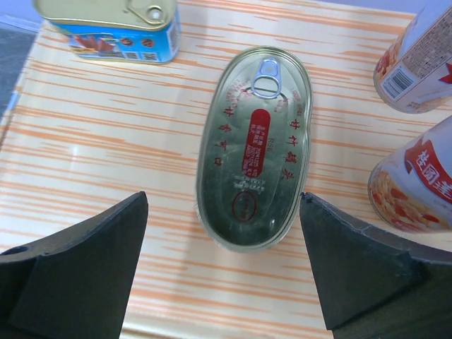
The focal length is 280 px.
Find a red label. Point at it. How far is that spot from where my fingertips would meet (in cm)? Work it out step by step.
Where the fingertips would meet: pixel (222, 201), depth ≈ 14.9 cm
Red label: pixel (259, 123), depth ≈ 19.1 cm
Forward = object depth - fingertip depth = 19.1 - 14.9 = 4.2 cm
Right of the fingertips ≈ 2.5 cm
Down from the fingertips ≈ -4.9 cm
Total distance = √(forward² + right² + down²) = √(4.2² + 2.5² + (-4.9)²) = 6.9 cm
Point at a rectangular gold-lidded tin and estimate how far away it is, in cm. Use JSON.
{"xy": [135, 31], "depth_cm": 20.2}
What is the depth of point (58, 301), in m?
0.07
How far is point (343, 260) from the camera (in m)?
0.10
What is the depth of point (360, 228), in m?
0.10
